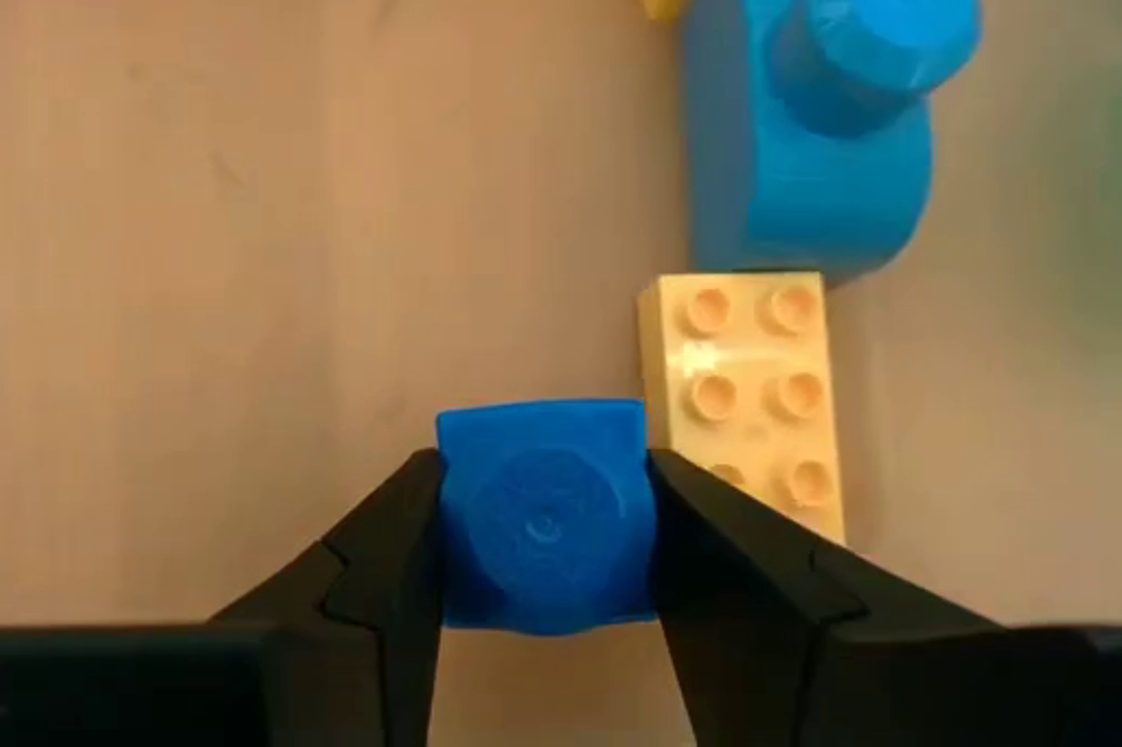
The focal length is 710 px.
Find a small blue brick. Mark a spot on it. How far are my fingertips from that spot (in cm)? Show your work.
Where the fingertips would meet: at (540, 477), depth ≈ 10.9 cm
Small blue brick: at (540, 539), depth ≈ 8.3 cm
Ahead = object depth − fingertip depth = 8.3 − 10.9 = -2.6 cm
Right of the fingertips ≈ -0.2 cm
Down from the fingertips ≈ 0.3 cm
Total distance = √(ahead² + right² + down²) = √((-2.6)² + (-0.2)² + 0.3²) = 2.6 cm
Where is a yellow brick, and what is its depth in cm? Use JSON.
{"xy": [746, 397], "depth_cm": 13.7}
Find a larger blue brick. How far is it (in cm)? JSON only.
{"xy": [827, 110], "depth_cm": 12.0}
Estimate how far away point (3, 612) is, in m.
0.148
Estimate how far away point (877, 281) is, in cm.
16.2
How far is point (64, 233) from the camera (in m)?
0.161
